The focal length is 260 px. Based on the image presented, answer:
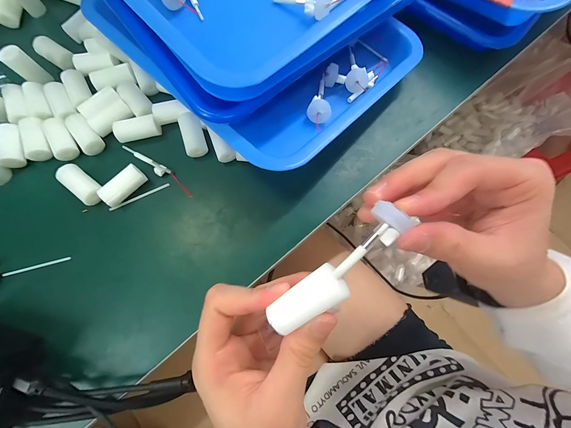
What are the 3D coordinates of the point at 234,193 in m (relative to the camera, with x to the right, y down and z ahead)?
(-0.049, -0.020, 0.254)

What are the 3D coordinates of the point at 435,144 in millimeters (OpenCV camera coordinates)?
(488, -227, 856)

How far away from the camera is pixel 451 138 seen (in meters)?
0.831

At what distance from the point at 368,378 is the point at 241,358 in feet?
0.877

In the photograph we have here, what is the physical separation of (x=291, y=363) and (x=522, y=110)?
1.049 m

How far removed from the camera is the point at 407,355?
1.134 feet

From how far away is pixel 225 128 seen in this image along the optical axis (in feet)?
0.687

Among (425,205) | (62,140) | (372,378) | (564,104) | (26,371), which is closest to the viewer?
(425,205)

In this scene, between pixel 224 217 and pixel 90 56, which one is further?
pixel 90 56

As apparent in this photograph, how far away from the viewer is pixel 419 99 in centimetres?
27.6

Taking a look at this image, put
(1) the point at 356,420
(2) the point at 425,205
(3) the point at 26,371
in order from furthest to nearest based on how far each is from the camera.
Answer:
(1) the point at 356,420
(3) the point at 26,371
(2) the point at 425,205

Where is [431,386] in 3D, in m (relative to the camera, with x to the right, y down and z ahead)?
(0.169, 0.201, 0.305)

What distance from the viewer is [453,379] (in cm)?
30.7

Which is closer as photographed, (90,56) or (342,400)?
(90,56)

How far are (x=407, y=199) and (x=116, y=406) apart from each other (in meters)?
0.261

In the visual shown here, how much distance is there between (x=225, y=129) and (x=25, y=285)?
0.757ft

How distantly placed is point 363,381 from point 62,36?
55.4 cm

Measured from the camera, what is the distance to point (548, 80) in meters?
0.639

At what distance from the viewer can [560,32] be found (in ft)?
2.132

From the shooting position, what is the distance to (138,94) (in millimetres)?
272

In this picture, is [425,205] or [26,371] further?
[26,371]

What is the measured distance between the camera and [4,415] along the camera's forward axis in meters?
0.196

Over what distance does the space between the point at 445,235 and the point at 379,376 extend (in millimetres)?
296
